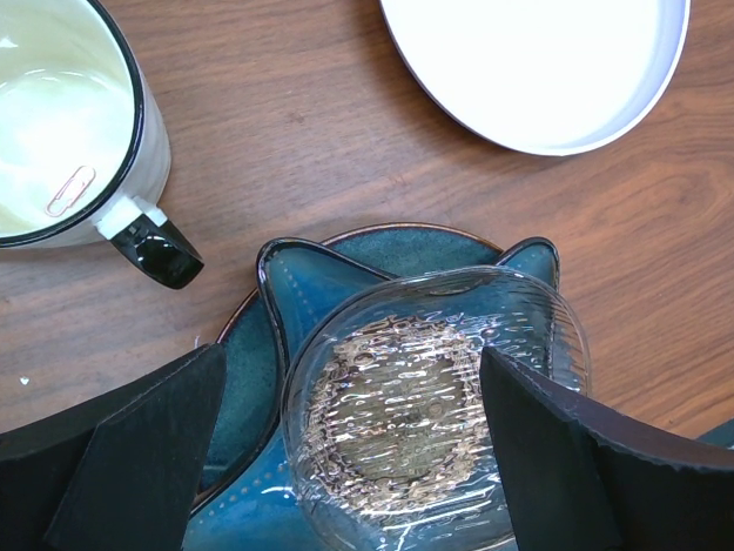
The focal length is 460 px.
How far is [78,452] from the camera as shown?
74 millimetres

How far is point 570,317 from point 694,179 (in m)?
0.189

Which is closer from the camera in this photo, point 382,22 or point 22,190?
point 22,190

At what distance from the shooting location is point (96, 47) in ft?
0.583

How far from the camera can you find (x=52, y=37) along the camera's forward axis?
178mm

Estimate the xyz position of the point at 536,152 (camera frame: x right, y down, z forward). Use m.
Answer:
(0.093, -0.068, 0.250)

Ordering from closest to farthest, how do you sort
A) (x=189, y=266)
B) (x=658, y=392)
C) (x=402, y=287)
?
(x=189, y=266), (x=402, y=287), (x=658, y=392)

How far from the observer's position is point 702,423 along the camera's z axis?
1.065 ft

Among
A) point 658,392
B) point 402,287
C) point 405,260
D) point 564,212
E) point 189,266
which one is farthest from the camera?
point 658,392

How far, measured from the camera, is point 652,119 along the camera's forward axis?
30.1cm

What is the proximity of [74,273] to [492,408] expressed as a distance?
0.197m

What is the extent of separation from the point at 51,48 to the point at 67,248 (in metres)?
0.085

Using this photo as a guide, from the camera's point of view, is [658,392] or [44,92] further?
[658,392]

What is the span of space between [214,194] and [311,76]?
0.080 m

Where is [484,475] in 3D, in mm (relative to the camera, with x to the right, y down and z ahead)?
(62, 105, 238)

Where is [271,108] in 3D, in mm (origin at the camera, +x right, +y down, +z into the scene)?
(-49, -86, 237)

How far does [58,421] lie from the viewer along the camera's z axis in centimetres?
8.6

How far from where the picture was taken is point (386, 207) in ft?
0.836

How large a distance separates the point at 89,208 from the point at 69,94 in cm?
10.0

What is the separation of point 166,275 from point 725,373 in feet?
1.253

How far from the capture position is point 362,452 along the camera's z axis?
0.226m

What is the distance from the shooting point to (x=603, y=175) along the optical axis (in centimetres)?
29.2
